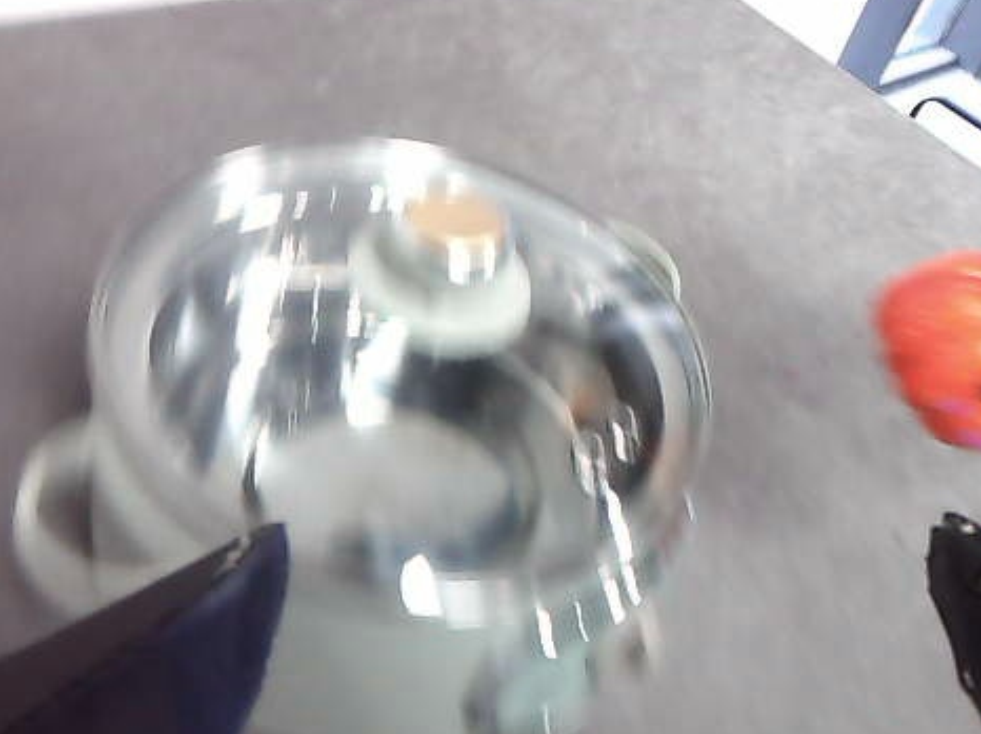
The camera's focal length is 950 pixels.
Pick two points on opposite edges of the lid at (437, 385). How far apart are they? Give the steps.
Actual span ~ 23.6 cm
Edges: (109, 265), (688, 478)
Span in pixels = sqrt((688 - 109)**2 + (478 - 265)**2) = 617 px
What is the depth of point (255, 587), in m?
0.117
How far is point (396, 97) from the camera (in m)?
0.759
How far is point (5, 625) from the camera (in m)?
0.396
